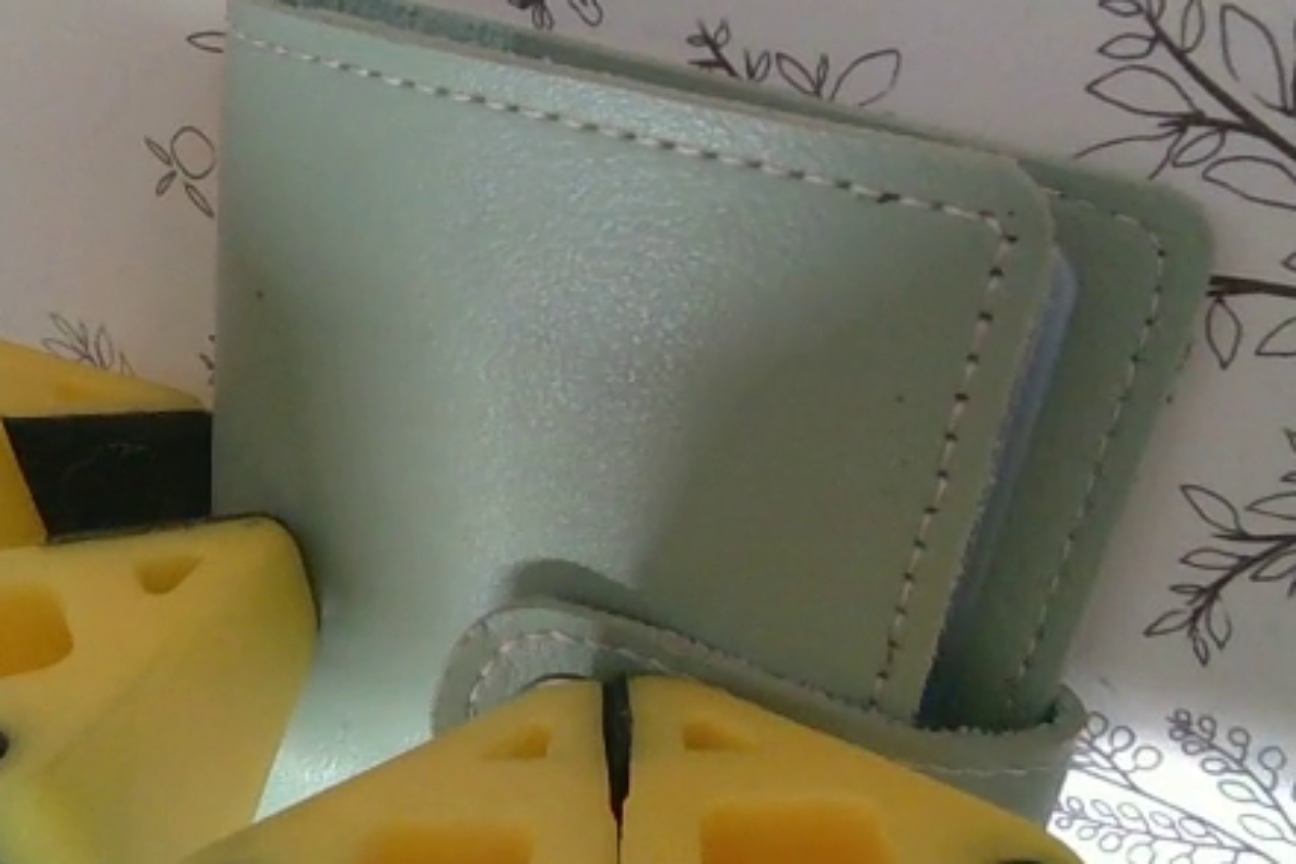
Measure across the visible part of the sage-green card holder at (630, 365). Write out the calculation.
Real size ≈ 8.3 cm
Edges: (219, 391), (1156, 411)
Size in pixels = √((1156 - 219)² + (411 - 391)²) = 937 px
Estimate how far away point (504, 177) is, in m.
0.087
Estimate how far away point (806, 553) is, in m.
0.084
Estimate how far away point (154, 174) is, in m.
0.125
